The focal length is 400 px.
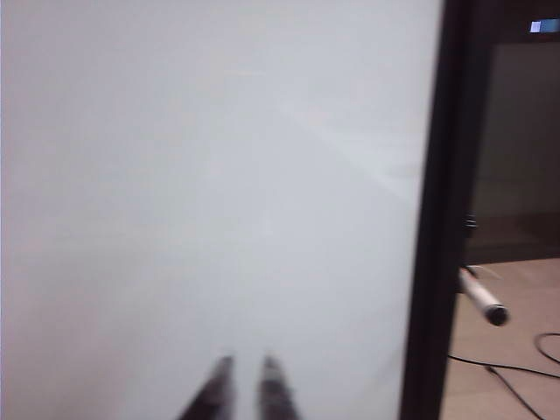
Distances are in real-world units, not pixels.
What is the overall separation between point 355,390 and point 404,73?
0.937ft

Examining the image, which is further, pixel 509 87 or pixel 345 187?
pixel 509 87

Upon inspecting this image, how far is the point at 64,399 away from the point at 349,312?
26.4cm

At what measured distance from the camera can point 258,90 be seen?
29.2 centimetres

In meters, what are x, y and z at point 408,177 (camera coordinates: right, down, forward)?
(0.099, -0.025, 0.321)

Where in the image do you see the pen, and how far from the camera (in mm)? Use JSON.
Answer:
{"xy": [481, 298], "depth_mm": 319}

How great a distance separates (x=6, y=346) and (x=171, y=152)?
0.22m

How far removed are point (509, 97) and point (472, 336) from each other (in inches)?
52.14

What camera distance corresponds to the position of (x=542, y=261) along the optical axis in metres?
2.43

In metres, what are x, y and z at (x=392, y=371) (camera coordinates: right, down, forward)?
(0.101, 0.153, 0.375)

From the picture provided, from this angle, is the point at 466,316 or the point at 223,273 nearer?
the point at 223,273

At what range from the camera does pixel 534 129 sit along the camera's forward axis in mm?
2275

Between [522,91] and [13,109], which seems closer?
[13,109]

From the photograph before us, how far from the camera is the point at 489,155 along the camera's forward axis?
228.4 centimetres

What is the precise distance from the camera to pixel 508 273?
229.0 centimetres

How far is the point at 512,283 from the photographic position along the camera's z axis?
217.6 centimetres

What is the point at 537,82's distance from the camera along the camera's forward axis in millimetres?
2198

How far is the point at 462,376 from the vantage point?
150.2cm
